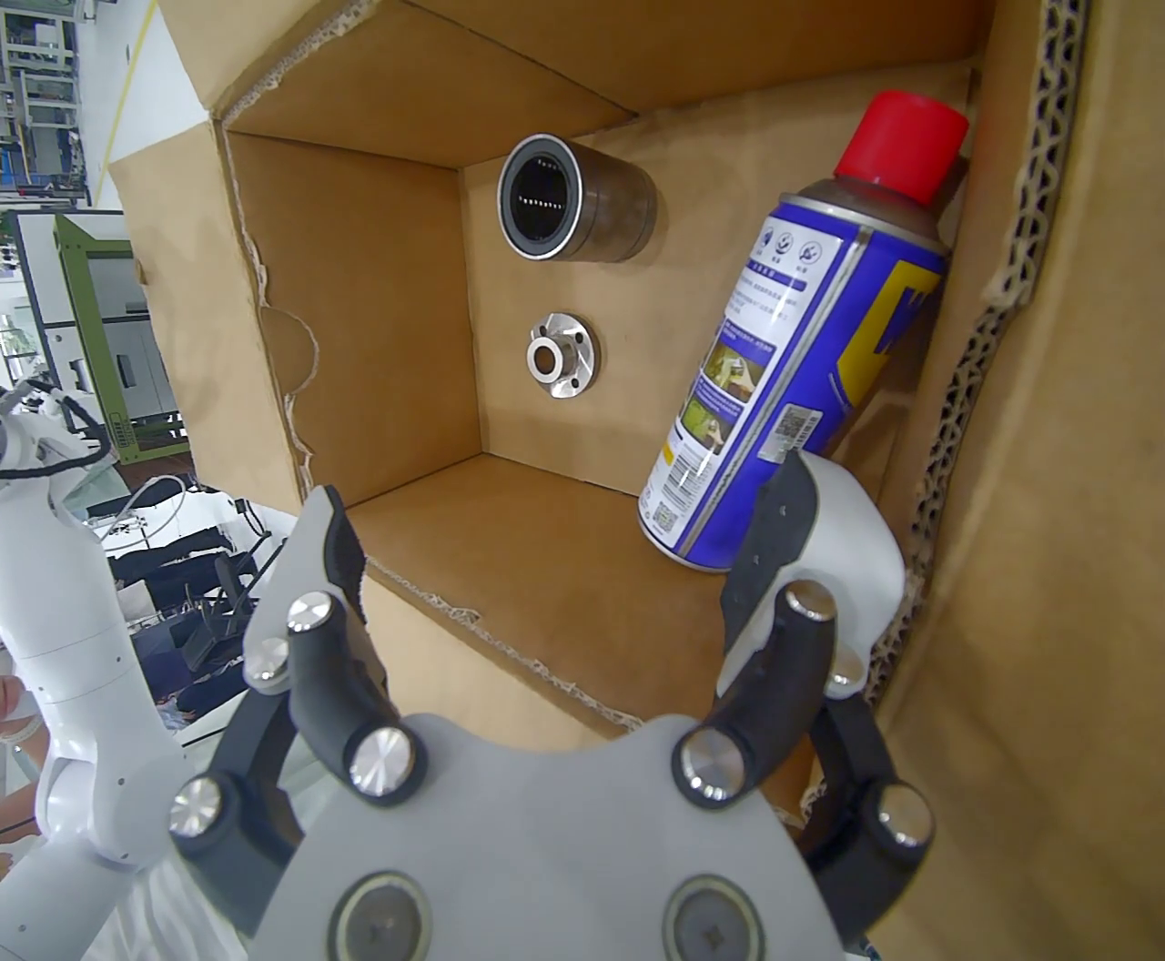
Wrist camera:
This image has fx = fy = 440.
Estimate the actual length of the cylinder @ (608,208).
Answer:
7 centimetres.
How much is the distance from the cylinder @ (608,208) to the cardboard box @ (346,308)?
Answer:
15 centimetres.
